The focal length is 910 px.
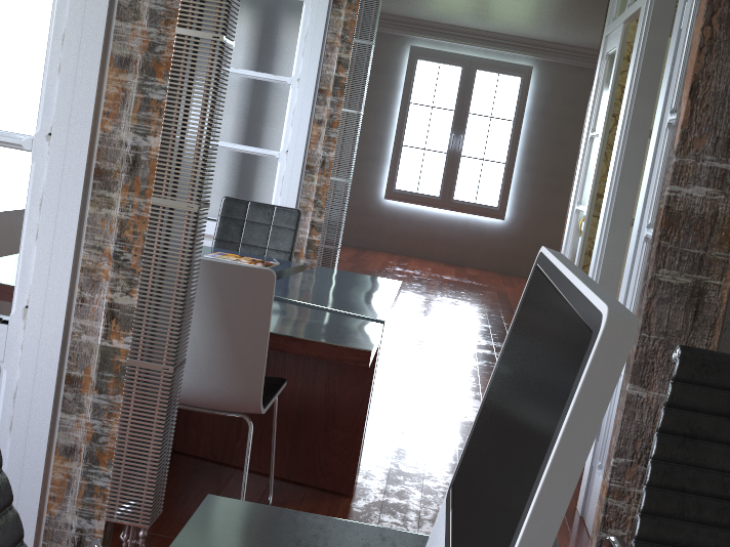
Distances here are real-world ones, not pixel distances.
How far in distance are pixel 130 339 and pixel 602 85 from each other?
3.75 meters

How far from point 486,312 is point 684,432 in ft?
21.6

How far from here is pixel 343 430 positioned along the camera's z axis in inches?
134

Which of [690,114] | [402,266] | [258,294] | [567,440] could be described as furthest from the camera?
[402,266]

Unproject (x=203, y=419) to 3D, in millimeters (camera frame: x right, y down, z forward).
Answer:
(-622, 564, 3564)

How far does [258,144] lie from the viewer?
5.66 meters

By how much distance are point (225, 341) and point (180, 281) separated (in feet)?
1.58

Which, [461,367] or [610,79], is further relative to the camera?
[461,367]

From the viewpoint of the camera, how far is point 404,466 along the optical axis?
3.86 meters

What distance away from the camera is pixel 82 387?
7.42 feet

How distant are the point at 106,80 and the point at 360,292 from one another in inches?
79.8

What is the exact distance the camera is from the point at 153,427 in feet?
7.33

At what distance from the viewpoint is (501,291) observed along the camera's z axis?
32.6 ft

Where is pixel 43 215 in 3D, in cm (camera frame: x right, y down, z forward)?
(-77, -14, 223)

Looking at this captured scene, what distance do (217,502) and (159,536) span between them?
162cm

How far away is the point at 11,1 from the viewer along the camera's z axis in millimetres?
2201

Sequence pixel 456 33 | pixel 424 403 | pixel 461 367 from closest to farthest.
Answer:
pixel 424 403 < pixel 461 367 < pixel 456 33

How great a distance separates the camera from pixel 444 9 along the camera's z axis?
1028 cm

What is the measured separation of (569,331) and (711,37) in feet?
4.80

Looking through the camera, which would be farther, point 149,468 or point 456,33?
point 456,33

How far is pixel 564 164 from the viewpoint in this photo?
11548 millimetres

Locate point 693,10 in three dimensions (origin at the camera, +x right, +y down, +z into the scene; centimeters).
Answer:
(120, -96, 324)

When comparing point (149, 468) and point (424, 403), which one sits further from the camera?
point (424, 403)
